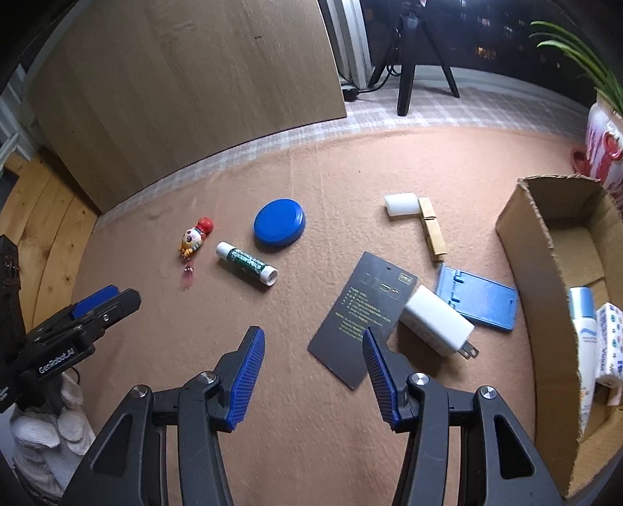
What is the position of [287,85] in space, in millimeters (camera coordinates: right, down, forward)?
(-33, -242, 247)

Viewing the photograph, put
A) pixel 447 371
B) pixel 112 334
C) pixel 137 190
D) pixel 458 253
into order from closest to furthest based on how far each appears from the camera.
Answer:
pixel 447 371
pixel 458 253
pixel 112 334
pixel 137 190

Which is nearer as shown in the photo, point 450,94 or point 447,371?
point 447,371

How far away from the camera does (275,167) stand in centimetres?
27.0

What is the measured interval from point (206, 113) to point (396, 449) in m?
0.44

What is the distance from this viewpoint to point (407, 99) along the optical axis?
0.822 ft

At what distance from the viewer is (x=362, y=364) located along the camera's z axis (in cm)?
16.3

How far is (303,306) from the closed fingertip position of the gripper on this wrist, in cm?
6.4

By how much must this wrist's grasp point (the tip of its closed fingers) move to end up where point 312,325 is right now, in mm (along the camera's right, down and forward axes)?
(-2, 7, 55)

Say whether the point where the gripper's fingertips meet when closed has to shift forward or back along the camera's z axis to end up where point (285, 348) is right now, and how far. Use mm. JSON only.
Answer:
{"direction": "forward", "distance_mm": 53}

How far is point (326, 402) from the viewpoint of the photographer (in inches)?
6.20

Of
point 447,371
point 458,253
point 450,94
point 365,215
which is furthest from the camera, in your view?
point 450,94

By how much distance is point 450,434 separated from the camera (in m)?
0.12

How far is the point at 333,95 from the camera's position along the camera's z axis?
26.2 centimetres

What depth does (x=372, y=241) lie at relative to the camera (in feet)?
0.66

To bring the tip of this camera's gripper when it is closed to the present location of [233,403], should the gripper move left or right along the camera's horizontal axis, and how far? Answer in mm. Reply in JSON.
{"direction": "left", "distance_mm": 26}

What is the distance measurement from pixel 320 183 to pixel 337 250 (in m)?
0.08

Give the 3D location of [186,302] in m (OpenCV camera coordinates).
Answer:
(-0.130, 0.034, 0.223)

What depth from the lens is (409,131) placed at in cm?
24.7

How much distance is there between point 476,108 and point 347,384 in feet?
1.40

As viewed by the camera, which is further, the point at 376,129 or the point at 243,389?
the point at 376,129

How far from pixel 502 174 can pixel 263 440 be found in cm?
35.5

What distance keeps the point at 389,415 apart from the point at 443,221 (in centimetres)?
18.2

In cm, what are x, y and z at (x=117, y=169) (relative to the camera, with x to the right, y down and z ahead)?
(-36.7, -18.8, 30.9)

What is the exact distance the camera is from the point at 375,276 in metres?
0.19

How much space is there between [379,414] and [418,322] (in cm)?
7.3

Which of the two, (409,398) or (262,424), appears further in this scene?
(262,424)
